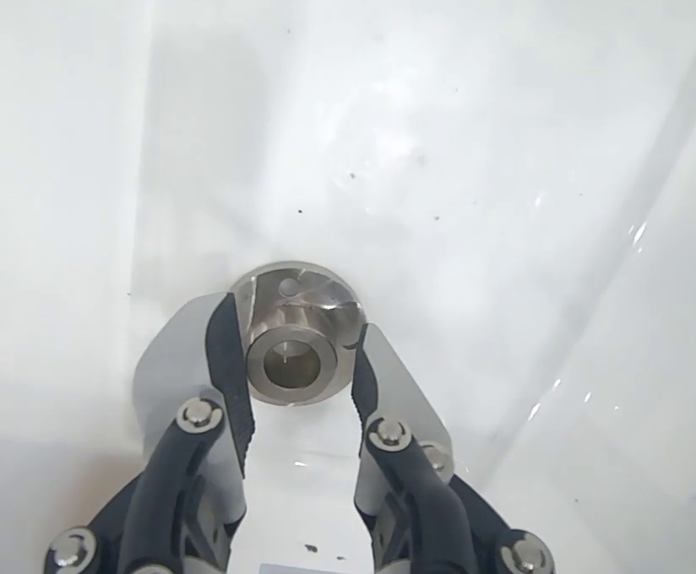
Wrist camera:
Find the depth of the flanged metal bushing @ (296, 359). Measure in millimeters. Its depth is about 140 millimeters.
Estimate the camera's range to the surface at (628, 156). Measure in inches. Its depth is about 6 inches.
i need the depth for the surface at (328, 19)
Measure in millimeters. 123 millimeters from the camera.
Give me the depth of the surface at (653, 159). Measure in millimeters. That's 154 millimeters.
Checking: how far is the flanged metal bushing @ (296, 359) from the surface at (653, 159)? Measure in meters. Approximately 0.14 meters.
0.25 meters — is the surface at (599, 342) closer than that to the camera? Yes.
